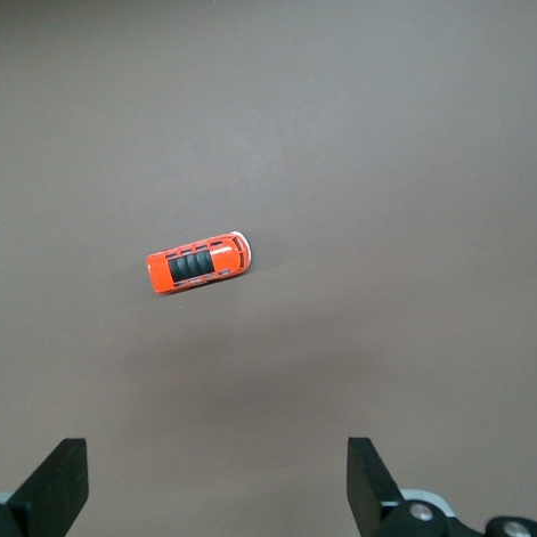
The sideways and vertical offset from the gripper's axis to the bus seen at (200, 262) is 4 centimeters left and 5 centimeters up.
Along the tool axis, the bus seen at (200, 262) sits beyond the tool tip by 35 centimeters.
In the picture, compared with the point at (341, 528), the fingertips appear higher.
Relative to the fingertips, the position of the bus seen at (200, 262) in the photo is higher.
